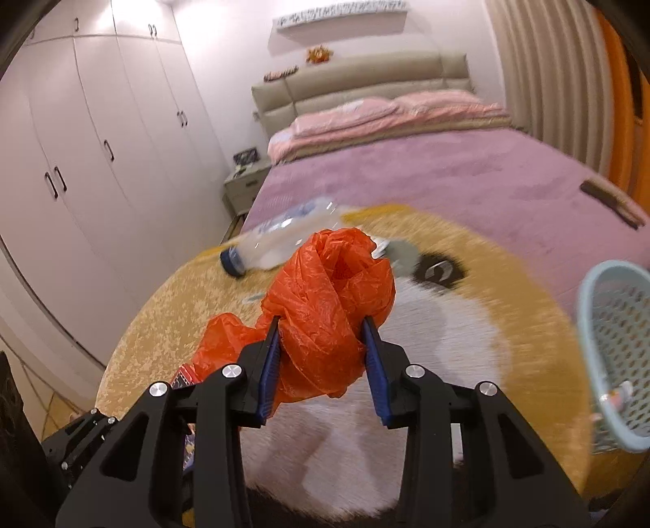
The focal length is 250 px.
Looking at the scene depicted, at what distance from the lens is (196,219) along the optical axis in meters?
1.59

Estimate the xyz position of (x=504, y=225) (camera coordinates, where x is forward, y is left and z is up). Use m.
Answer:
(0.522, -0.468, 0.102)

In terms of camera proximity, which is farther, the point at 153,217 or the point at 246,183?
the point at 246,183

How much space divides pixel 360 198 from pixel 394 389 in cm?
79.6

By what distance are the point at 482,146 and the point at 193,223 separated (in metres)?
1.81

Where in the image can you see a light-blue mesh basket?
[618,345]

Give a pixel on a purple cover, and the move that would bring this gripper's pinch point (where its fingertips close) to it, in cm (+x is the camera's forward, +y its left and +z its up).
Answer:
[427,175], offset (70.9, -38.2, 36.9)

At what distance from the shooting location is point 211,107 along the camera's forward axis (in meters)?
1.81

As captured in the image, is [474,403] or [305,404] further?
[305,404]

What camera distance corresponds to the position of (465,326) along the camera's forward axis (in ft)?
0.59

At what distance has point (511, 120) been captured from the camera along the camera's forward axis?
1.19 m

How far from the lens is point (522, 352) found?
14.1 centimetres

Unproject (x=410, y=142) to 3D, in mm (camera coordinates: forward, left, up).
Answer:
(1206, -471, 672)

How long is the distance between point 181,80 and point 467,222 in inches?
89.45

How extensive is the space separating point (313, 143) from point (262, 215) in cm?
70.9

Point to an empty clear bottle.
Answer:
(280, 240)

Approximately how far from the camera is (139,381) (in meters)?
0.23

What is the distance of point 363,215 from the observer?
0.33 metres

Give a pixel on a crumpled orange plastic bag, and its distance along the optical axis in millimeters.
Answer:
[333,301], 108 millimeters

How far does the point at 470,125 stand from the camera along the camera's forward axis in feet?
4.03

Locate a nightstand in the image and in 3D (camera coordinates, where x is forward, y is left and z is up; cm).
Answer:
(244,183), at (193.9, 66.8, 67.5)

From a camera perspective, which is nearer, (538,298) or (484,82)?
(538,298)
